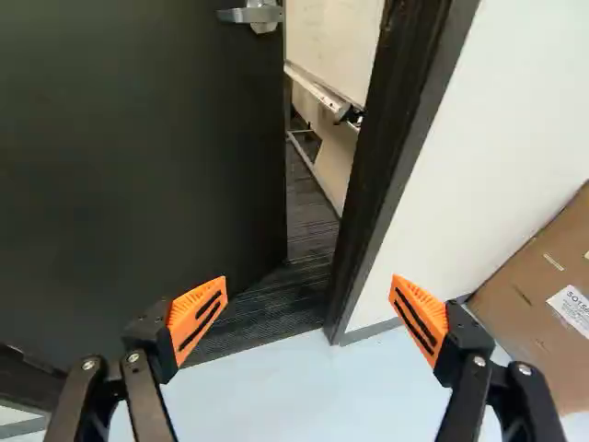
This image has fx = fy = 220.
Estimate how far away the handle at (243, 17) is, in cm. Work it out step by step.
Physical span ≈ 14.1 cm
Edge pixels: (217, 17), (282, 17)
Span in pixels = 282 − 217 = 65 px
Depth = focal length × physical span ÷ span in pixels = 220 × 14.1 ÷ 65 = 47.7 cm
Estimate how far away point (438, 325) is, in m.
0.120
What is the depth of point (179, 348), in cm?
12.5
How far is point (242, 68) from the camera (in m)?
0.555
